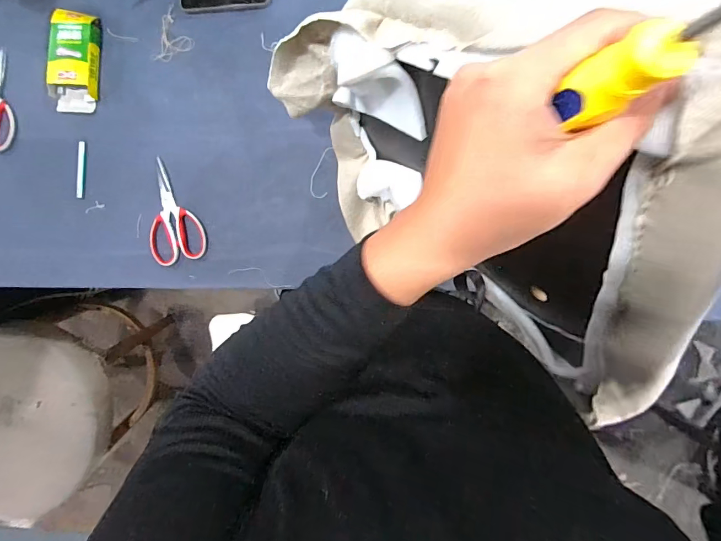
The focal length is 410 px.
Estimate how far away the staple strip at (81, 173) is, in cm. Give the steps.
Edges: (82, 141), (79, 199)
True size across the line of sight ≈ 10.8 cm
Apparent size = √((82 - 79)² + (199 - 141)²) = 58 px
Distance from the camera = focal length · true size / apparent size = 410 · 10.8 / 58 = 76.3 cm
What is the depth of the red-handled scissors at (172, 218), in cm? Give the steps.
Edges: (159, 157), (158, 265)
True size across the line of sight ≈ 19.9 cm
Apparent size = √((159 - 158)² + (265 - 157)²) = 108 px
Distance from the camera = focal length · true size / apparent size = 410 · 19.9 / 108 = 75.5 cm
